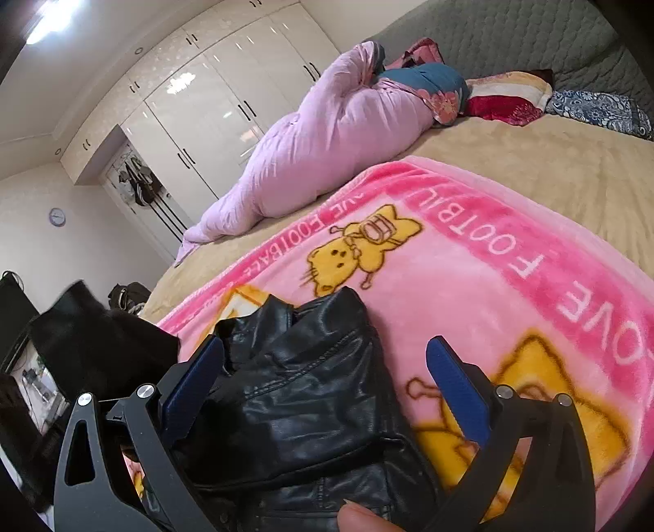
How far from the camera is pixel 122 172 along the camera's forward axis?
2.345m

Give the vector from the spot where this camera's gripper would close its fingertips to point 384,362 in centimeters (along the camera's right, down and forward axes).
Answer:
(5.8, 5.7, 10.4)

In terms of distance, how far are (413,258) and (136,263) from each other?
11.063 feet

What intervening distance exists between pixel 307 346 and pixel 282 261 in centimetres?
31.2

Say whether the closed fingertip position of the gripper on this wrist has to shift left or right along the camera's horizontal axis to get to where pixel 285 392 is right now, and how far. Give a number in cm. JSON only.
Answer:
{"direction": "left", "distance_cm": 4.3}

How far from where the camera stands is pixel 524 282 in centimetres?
20.3

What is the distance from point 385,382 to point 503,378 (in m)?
0.110

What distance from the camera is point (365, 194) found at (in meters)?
0.558

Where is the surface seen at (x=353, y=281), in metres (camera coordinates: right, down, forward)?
(0.043, 0.019, 0.381)

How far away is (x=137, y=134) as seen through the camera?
184.5cm

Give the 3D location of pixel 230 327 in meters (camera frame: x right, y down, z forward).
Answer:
(-0.177, 0.111, 0.440)

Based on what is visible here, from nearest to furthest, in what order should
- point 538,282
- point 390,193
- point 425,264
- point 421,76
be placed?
point 538,282
point 425,264
point 390,193
point 421,76

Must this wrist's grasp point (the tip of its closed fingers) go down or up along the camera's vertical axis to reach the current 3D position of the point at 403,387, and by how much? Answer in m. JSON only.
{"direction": "down", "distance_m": 0.079}

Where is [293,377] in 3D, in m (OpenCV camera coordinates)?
(-0.034, 0.118, 0.254)

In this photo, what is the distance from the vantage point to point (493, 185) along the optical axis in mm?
333

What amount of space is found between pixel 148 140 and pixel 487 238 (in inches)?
117.17

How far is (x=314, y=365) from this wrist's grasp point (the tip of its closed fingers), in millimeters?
141

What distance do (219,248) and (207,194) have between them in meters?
1.675

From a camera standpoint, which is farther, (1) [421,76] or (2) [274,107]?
(2) [274,107]

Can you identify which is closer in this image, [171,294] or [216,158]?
[171,294]

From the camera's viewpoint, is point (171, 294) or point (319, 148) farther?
point (171, 294)

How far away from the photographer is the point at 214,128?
210.1 centimetres

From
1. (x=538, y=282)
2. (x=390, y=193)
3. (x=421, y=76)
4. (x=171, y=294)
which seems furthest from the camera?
(x=171, y=294)

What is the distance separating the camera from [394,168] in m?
0.585

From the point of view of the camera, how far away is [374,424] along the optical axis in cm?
17.6

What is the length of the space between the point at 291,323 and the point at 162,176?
2.703 meters

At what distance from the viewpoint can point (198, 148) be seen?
2.149 m
